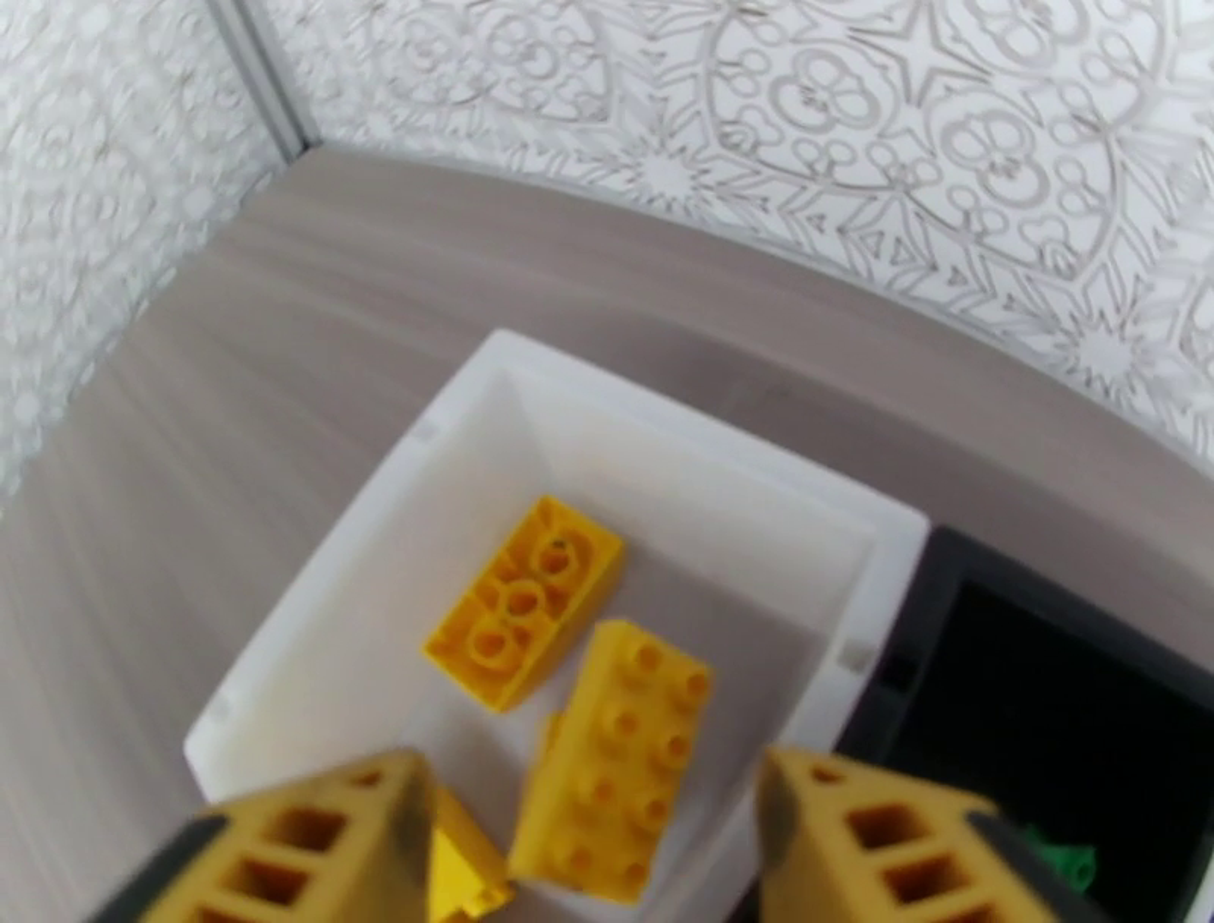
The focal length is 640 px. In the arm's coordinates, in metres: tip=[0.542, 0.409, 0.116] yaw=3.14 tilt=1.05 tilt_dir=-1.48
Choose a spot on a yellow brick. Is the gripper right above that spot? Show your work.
Yellow brick: at (469, 885)
Where the gripper would land: (643, 793)
Error right in the image ≈ -0.049 m
Error up in the image ≈ -0.027 m
Image right, in the arm's axes = (cos(yaw), sin(yaw)) = (cos(3.14), sin(3.14)) = (-1.000, 0.002)
Image up, in the arm's axes = (-sin(yaw), cos(yaw)) = (-0.002, -1.000)
Move = error right × image right + error up × image up = -0.049 × (-1.000, 0.002) + (-0.027) × (-0.002, -1.000) = (0.049, 0.027) m
Target = tip + move = (0.542, 0.409) + (0.049, 0.027) = (0.591, 0.436) m
Length of the move = √(0.049² + 0.027²) = 0.056 m
Lined up (within 0.02 m)? 0.056 ≥ 0.02, so no
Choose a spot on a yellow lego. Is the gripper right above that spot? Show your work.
Yellow lego: at (503, 639)
Where the gripper would land: (643, 793)
Error right in the image ≈ -0.045 m
Error up in the image ≈ 0.050 m
Image right, in the arm's axes = (cos(yaw), sin(yaw)) = (cos(3.14), sin(3.14)) = (-1.000, 0.002)
Image up, in the arm's axes = (-sin(yaw), cos(yaw)) = (-0.002, -1.000)
Move = error right × image right + error up × image up = -0.045 × (-1.000, 0.002) + 0.050 × (-0.002, -1.000) = (0.045, -0.050) m
Target = tip + move = (0.542, 0.409) + (0.045, -0.050) = (0.587, 0.359) m
Length of the move = √(0.045² + (-0.050)²) = 0.067 m
Lined up (within 0.02 m)? 0.067 ≥ 0.02, so no
